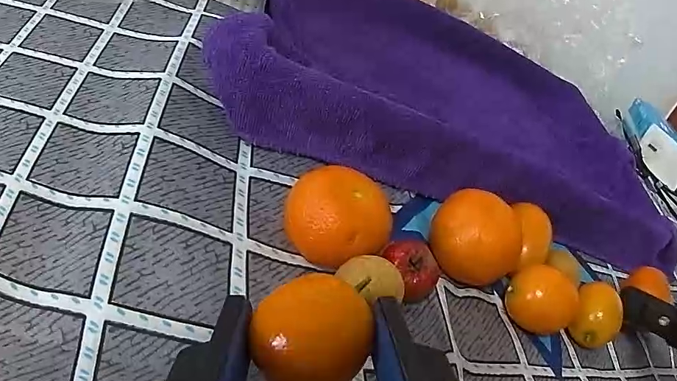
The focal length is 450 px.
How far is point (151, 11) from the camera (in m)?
0.24
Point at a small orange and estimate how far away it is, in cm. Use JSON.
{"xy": [335, 212], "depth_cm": 15.4}
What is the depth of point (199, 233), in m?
0.15
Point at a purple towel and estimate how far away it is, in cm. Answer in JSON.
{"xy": [388, 106], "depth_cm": 19.1}
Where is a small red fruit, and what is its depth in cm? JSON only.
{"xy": [409, 256], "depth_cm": 16.3}
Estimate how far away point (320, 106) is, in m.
0.19
